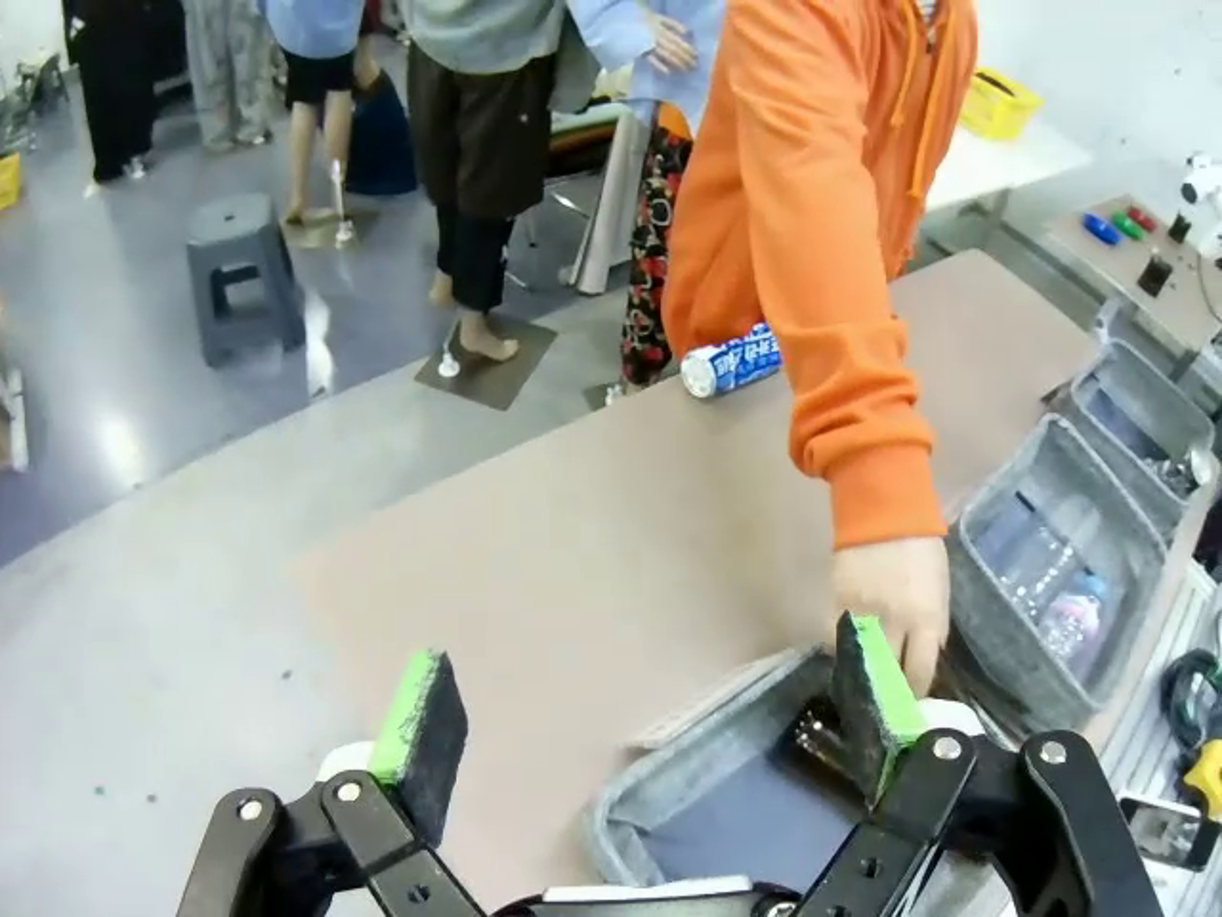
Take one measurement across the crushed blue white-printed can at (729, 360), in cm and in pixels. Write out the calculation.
Actual span ~ 5.0 cm
Opposite edges: (723, 344), (740, 386)
Span in the image = sqrt((740 - 723)**2 + (386 - 344)**2) = 45 px
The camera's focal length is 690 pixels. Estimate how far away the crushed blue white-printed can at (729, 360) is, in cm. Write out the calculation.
Depth = focal length * actual span / span in the image = 690 * 5.0 / 45 = 76.7 cm
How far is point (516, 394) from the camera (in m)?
1.93
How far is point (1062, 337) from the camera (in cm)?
95.2
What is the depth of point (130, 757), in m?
1.10
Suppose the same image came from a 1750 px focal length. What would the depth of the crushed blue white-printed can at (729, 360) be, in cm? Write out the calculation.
Depth = focal length * actual span / span in the image = 1750 * 5.0 / 45 = 194.4 cm
